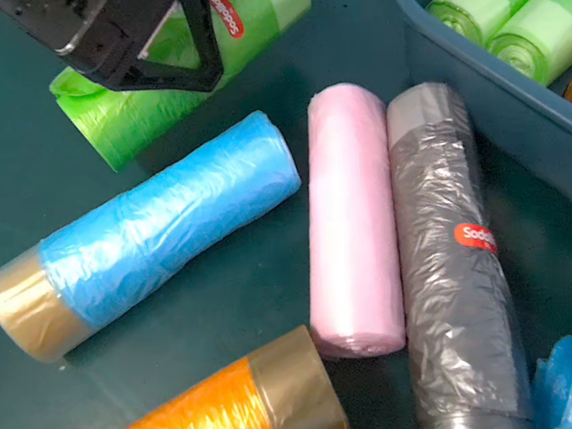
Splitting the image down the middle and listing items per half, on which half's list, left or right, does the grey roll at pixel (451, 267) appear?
Right
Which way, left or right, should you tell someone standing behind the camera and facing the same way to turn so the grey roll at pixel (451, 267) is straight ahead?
Right
